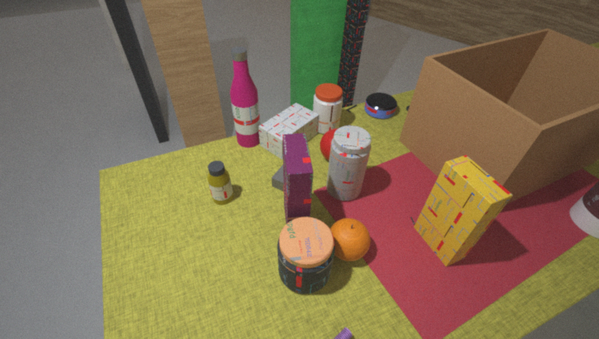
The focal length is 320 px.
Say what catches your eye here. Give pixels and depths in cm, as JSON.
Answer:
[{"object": "box", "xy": [287, 124], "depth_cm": 73.9}, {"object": "jar", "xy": [347, 162], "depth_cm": 57.4}, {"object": "can", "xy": [381, 105], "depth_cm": 84.8}]

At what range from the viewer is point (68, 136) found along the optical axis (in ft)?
7.116

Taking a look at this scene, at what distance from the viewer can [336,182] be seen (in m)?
0.623

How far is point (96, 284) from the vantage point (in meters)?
1.449

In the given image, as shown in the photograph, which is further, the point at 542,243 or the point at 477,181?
the point at 542,243

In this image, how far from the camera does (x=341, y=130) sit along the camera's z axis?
0.589 m

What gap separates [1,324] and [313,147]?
5.097 feet

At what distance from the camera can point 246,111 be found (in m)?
0.696

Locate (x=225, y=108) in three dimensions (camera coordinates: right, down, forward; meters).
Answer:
(-0.568, -0.470, 2.443)

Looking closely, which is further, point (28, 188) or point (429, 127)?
point (28, 188)

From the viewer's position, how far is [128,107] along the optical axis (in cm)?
242.1

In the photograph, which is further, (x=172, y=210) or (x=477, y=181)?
(x=172, y=210)

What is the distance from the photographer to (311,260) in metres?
0.454

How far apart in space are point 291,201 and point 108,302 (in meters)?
0.332

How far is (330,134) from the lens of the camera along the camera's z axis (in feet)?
2.304

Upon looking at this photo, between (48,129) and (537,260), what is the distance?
2769 millimetres

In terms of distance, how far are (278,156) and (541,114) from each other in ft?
2.273

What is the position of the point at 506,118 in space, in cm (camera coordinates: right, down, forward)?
(34.3, -8.5, 52.7)
